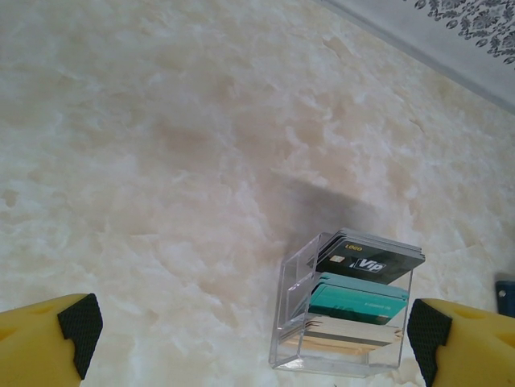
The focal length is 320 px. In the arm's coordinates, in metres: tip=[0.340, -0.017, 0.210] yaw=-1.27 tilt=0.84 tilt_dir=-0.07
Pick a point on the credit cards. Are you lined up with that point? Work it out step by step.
Credit cards: pixel (362, 294)
Going straight down, the gripper lands at: (166, 302)
Error right in the image ≈ 0.152 m
Error up in the image ≈ 0.008 m
Image right, in the arm's axes = (cos(yaw), sin(yaw)) = (cos(-1.27), sin(-1.27)) = (0.296, -0.955)
Image up, in the arm's axes = (-sin(yaw), cos(yaw)) = (0.955, 0.296)
Move = error right × image right + error up × image up = 0.152 × (0.296, -0.955) + 0.008 × (0.955, 0.296) = (0.053, -0.143) m
Goal = tip + move = (0.340, -0.017) + (0.053, -0.143) = (0.393, -0.160) m
Length of the move = √(0.053² + (-0.143)²) = 0.153 m
Lined up (within 0.02 m)? 0.153 ≥ 0.02, so no
